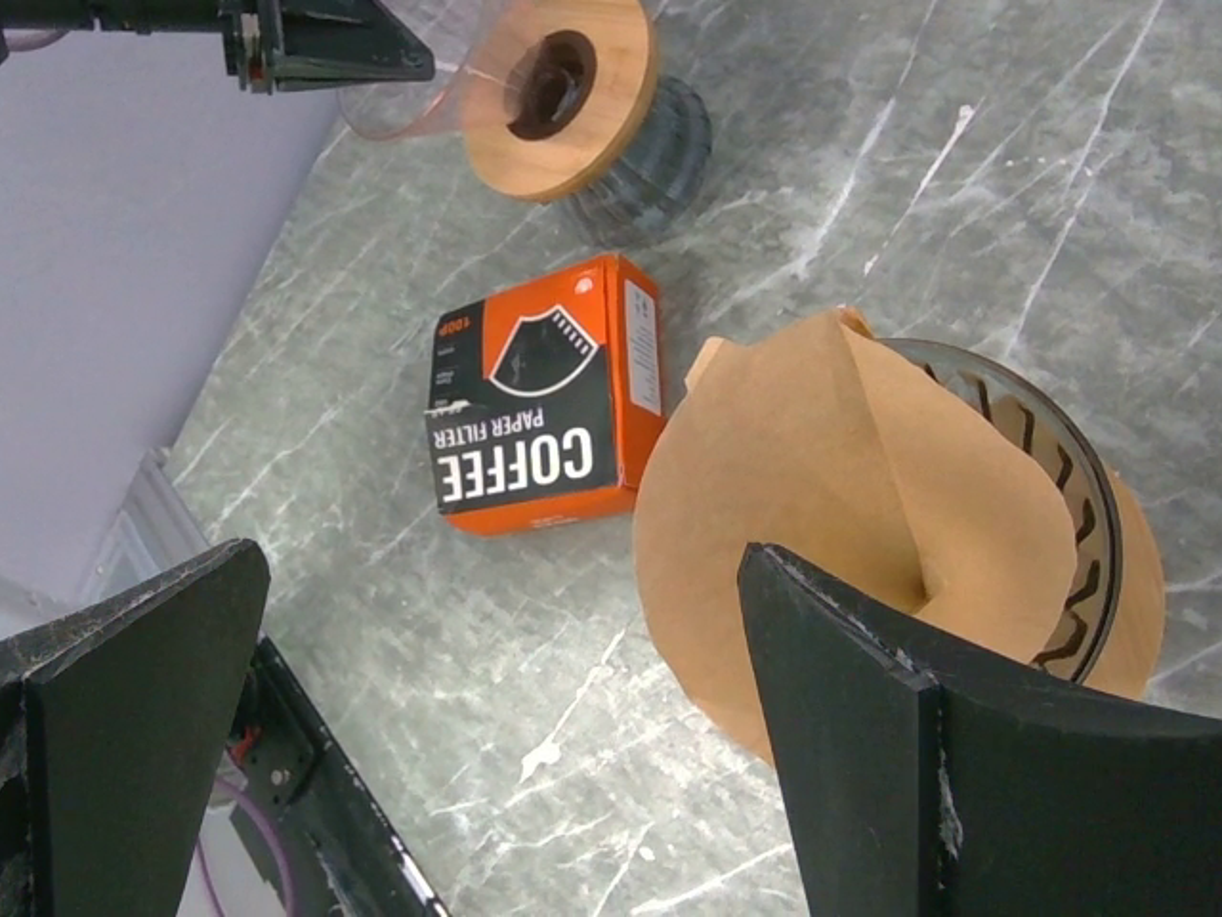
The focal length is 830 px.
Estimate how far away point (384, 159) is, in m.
0.69
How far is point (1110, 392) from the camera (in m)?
0.35
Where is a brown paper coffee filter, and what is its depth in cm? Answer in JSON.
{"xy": [825, 457], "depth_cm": 23.8}
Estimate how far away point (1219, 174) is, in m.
0.34
